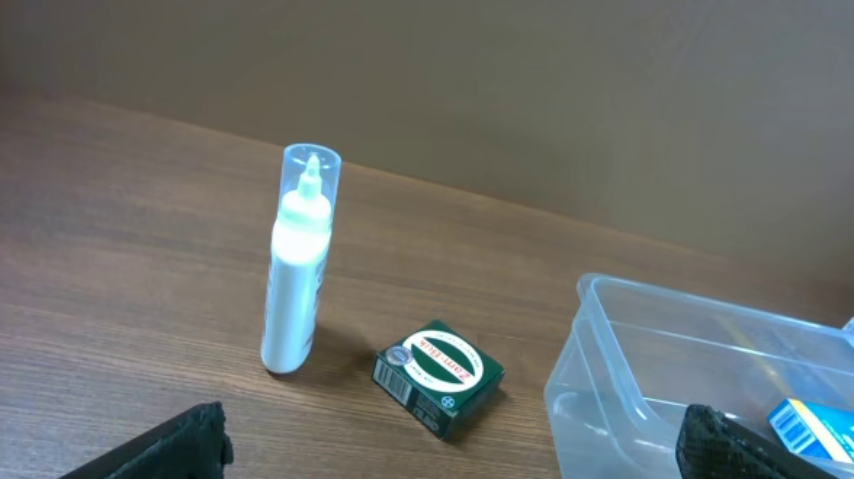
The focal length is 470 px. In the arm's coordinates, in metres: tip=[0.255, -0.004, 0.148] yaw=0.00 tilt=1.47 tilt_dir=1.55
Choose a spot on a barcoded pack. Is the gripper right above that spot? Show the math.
Barcoded pack: at (824, 433)
Spot straight below the gripper: below the image
Error right in the image: about 0.317 m
Error up in the image: about 0.163 m
Image right, in the arm's axes = (cos(yaw), sin(yaw)) = (cos(0.00), sin(0.00)) = (1.000, 0.000)
Image up, in the arm's axes = (-sin(yaw), cos(yaw)) = (0.000, 1.000)
Move = error right * image right + error up * image up = 0.317 * (1.000, 0.000) + 0.163 * (0.000, 1.000) = (0.317, 0.163) m
Goal = tip + move = (0.255, -0.004) + (0.317, 0.163) = (0.572, 0.159) m
Length of the move = sqrt(0.317^2 + 0.163^2) = 0.356 m
Lined up (within 0.02 m)? 0.356 >= 0.02, so no
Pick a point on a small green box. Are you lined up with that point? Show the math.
Small green box: at (436, 375)
Spot straight below the gripper: below the image
Error right in the image: about 0.027 m
Error up in the image: about 0.152 m
Image right, in the arm's axes = (cos(yaw), sin(yaw)) = (cos(0.00), sin(0.00)) = (1.000, 0.000)
Image up, in the arm's axes = (-sin(yaw), cos(yaw)) = (0.000, 1.000)
Move = error right * image right + error up * image up = 0.027 * (1.000, 0.000) + 0.152 * (0.000, 1.000) = (0.027, 0.152) m
Goal = tip + move = (0.255, -0.004) + (0.027, 0.152) = (0.282, 0.148) m
Length of the move = sqrt(0.027^2 + 0.152^2) = 0.154 m
Lined up (within 0.02 m)? 0.154 >= 0.02, so no
